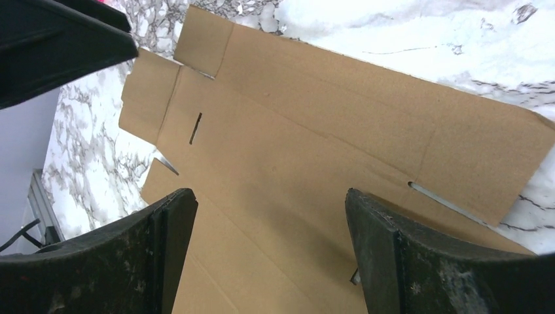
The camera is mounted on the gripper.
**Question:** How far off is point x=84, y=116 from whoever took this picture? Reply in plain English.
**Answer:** The z-distance from the camera to point x=84, y=116 is 17.5 in.

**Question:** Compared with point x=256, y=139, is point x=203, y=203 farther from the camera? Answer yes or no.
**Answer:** yes

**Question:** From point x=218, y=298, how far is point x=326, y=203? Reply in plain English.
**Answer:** The distance separating point x=218, y=298 and point x=326, y=203 is roughly 4.9 in.

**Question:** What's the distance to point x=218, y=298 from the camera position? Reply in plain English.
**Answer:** The camera is separated from point x=218, y=298 by 8.6 in.

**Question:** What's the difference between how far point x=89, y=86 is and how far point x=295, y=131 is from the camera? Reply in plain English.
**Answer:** Point x=89, y=86 is farther from the camera than point x=295, y=131 by 10.0 in.

